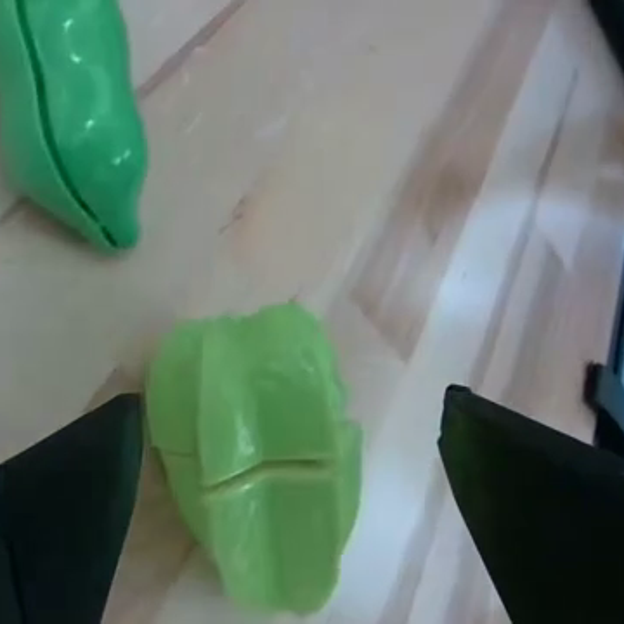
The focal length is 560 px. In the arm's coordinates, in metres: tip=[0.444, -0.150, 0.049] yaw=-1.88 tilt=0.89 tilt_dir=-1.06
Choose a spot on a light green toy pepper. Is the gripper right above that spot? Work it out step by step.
Light green toy pepper: at (255, 461)
Going straight down, the gripper lands at: (255, 418)
Gap right in the picture ≈ 0.001 m
Gap up in the picture ≈ -0.008 m
Picture right, in the arm's axes = (cos(yaw), sin(yaw)) = (cos(-1.88), sin(-1.88)) = (-0.304, -0.953)
Picture up, in the arm's axes = (-sin(yaw), cos(yaw)) = (0.953, -0.304)
Move = gap right * picture right + gap up * picture up = 0.001 * (-0.304, -0.953) + (-0.008) * (0.953, -0.304) = (-0.008, 0.001) m
New position = tip + move = (0.444, -0.150) + (-0.008, 0.001) = (0.436, -0.149) m
Length of the move = sqrt((-0.008)^2 + 0.001^2) = 0.008 m
Lined up (within 0.02 m)? 0.008 < 0.02, so yes
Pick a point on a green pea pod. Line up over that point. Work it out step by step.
Green pea pod: at (66, 104)
Going straight down, the gripper lands at: (255, 418)
Gap right in the picture ≈ -0.041 m
Gap up in the picture ≈ 0.063 m
Picture right, in the arm's axes = (cos(yaw), sin(yaw)) = (cos(-1.88), sin(-1.88)) = (-0.304, -0.953)
Picture up, in the arm's axes = (-sin(yaw), cos(yaw)) = (0.953, -0.304)
Move = gap right * picture right + gap up * picture up = -0.041 * (-0.304, -0.953) + 0.063 * (0.953, -0.304) = (0.073, 0.020) m
New position = tip + move = (0.444, -0.150) + (0.073, 0.020) = (0.517, -0.130) m
Length of the move = sqrt(0.073^2 + 0.020^2) = 0.076 m
Lined up before the move (within 0.02 m)? 0.076 >= 0.02, so no
